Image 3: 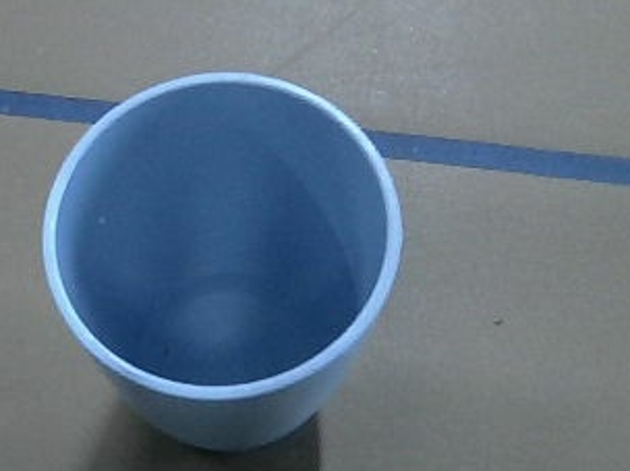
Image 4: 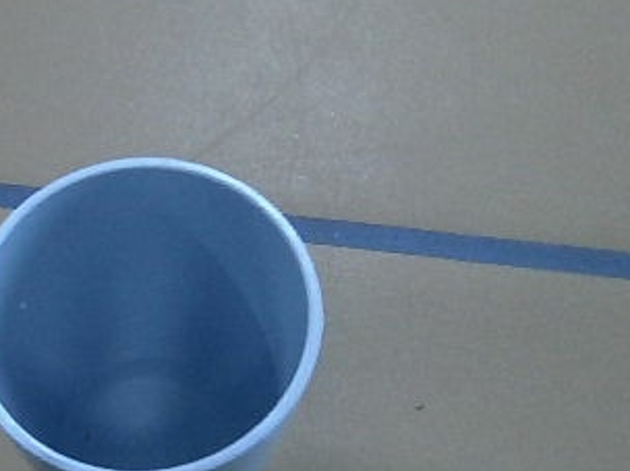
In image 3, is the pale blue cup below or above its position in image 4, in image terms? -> above
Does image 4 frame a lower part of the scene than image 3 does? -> no
